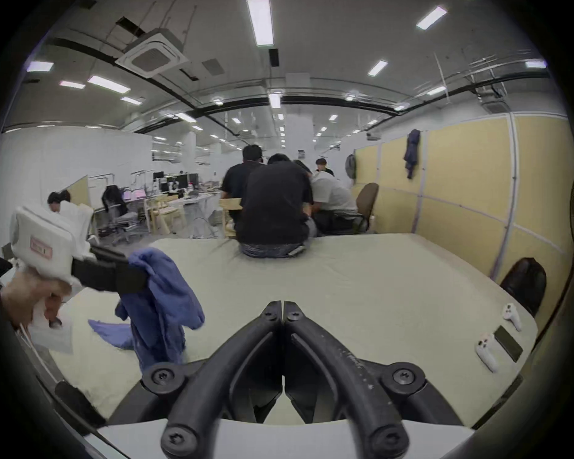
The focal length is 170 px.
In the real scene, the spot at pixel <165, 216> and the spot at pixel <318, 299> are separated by 341.6 centimeters, point to point.
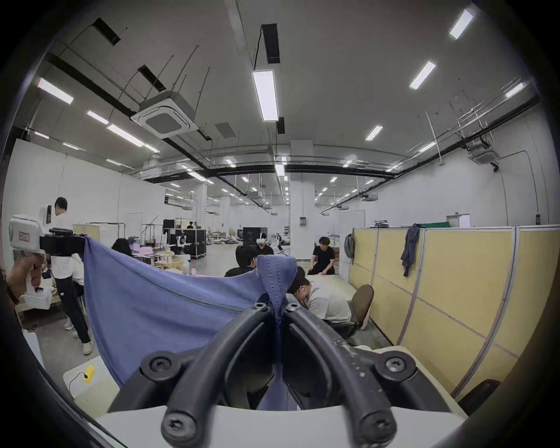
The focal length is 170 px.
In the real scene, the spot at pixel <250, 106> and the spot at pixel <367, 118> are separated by 406.0 centimeters, point to point.
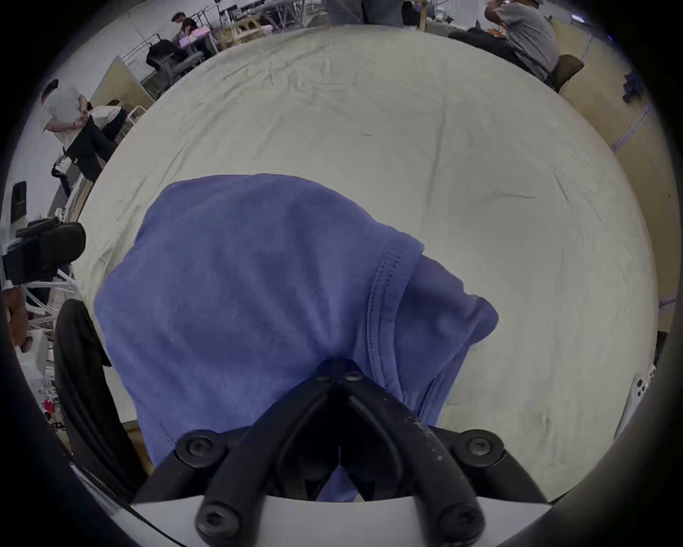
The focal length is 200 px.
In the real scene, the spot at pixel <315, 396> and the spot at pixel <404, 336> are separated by 5.0 centimeters, point to point.
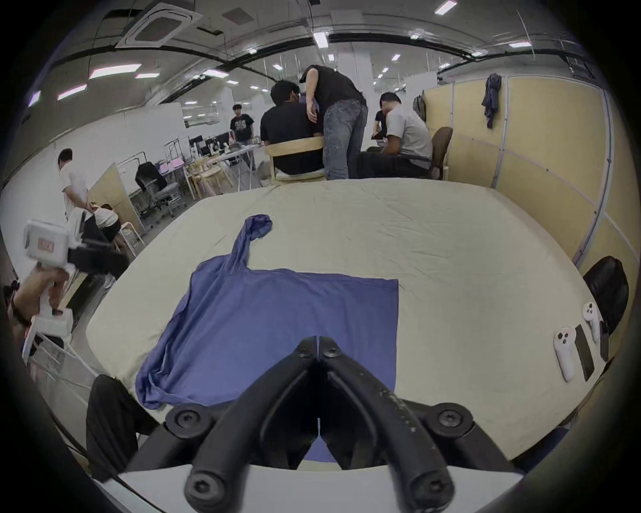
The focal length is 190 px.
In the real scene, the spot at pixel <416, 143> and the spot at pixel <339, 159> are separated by 61.0 centimeters, point to point.
